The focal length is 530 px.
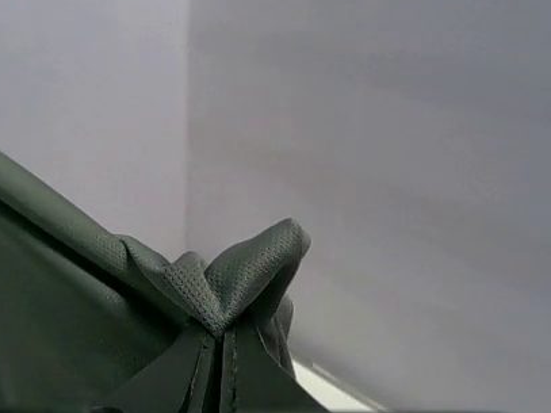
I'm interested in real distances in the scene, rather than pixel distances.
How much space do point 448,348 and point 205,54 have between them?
0.662 meters

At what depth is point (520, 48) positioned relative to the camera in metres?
0.649

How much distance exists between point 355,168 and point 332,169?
45 mm

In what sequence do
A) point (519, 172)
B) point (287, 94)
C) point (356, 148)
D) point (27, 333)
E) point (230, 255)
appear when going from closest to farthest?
point (230, 255), point (27, 333), point (519, 172), point (356, 148), point (287, 94)

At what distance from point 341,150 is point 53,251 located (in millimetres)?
717

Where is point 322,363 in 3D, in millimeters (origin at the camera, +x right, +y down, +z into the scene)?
(90, 298, 988)

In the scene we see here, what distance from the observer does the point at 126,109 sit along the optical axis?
0.958 m

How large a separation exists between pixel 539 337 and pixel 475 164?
9.65 inches

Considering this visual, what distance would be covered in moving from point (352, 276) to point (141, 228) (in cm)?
44.5

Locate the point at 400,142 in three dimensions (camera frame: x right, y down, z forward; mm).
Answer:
(178, -90, 781)

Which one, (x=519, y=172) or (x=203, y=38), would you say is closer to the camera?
(x=519, y=172)

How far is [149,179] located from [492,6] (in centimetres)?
66.3

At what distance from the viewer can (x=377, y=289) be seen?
865 millimetres

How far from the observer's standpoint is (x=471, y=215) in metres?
0.733

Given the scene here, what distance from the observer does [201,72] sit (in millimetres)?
1019

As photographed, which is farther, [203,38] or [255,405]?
[203,38]

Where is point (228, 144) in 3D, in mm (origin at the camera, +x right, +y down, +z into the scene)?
(-91, -116, 1018)

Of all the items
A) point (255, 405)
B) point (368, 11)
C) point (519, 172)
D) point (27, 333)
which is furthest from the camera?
point (368, 11)

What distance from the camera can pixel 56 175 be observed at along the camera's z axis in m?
0.894

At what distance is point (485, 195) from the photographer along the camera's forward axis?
0.714m

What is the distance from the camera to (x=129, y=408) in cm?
7.3

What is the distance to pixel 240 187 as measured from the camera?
3.373ft

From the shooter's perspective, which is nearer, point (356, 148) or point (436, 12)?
point (436, 12)
